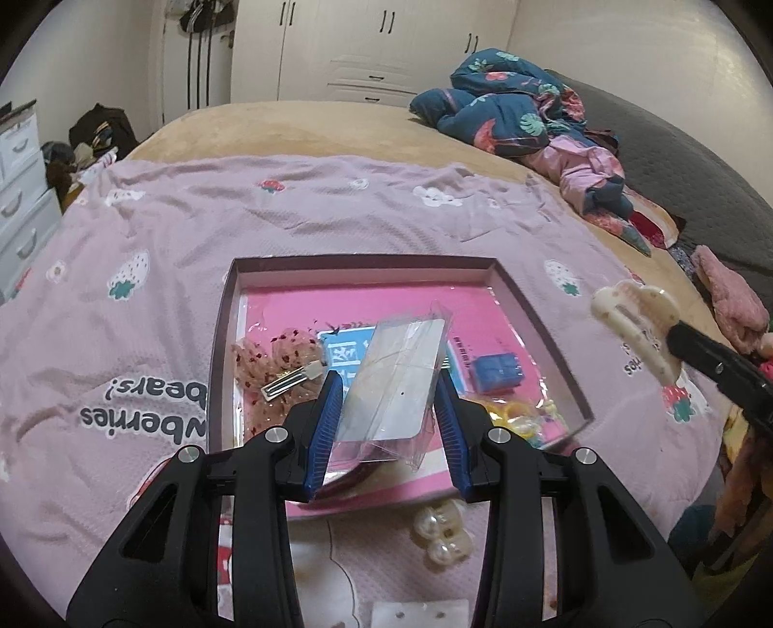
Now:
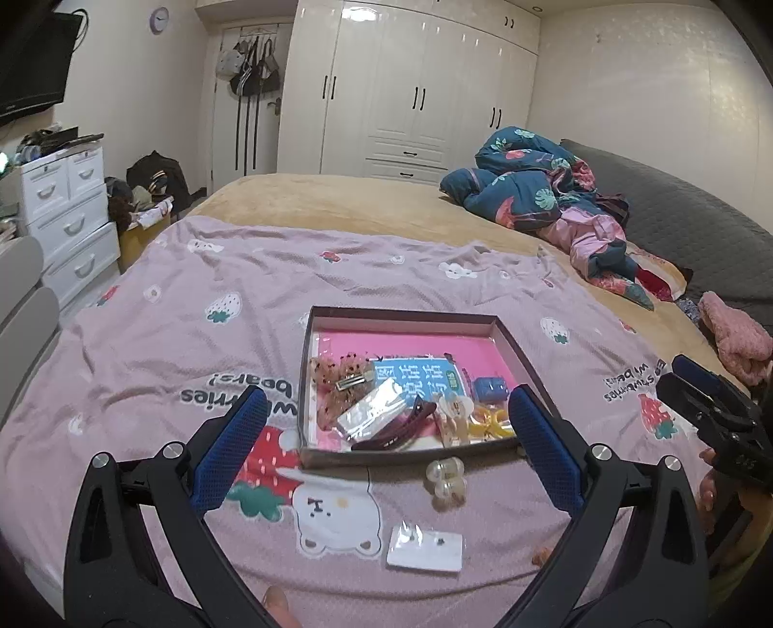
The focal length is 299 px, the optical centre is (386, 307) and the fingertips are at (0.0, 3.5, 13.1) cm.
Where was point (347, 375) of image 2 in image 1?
[279, 373]
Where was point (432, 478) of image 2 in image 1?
[423, 532]
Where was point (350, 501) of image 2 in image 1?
[307, 573]
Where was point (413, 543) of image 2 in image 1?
[403, 620]
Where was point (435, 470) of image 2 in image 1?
[428, 522]
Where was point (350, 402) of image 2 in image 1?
[285, 416]
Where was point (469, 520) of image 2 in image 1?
[477, 576]
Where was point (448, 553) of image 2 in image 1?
[450, 627]
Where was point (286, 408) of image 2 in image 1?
[202, 428]
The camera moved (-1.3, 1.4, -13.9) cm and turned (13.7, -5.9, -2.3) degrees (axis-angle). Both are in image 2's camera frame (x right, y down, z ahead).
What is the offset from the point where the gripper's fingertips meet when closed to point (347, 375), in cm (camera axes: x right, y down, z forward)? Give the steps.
Match in image 1: (279, 373)
Lens distortion: small
Without the rotation = (279, 373) rotated by (-13.7, 5.9, 2.3) degrees = (301, 446)
Disparity in y = 446 − 375 = 71 px
Pixels from centre = 446 − 307 = 139 px
Depth = (focal length × move down − pixels from centre × move ahead) / disparity = (299 × 1.4 − 139 × (-13.9)) / 71 = (418.6 − (-1932.1)) / 71 = 2350.7 / 71 = 33.1 cm
Right of the camera ≈ -4.4 cm
Down from the camera ≈ 7.7 cm
Offset = (right, down, depth) − fingertips = (-4.4, 7.7, 33.1) − (0.0, 3.5, 13.1) = (-4.4, 4.2, 20.0) cm
Is that point where the fingertips would close? no
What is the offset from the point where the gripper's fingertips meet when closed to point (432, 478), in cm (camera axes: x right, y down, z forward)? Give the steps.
Match in image 1: (423, 532)
Lens distortion: too large to triangulate
Depth ≈ 24.5 cm
Right of the camera ≈ 4.3 cm
Down from the camera ≈ 16.0 cm
Offset = (right, down, depth) − fingertips = (4.3, 16.0, 24.5) − (0.0, 3.5, 13.1) = (4.3, 12.5, 11.4) cm
Is that point where the fingertips would close? no
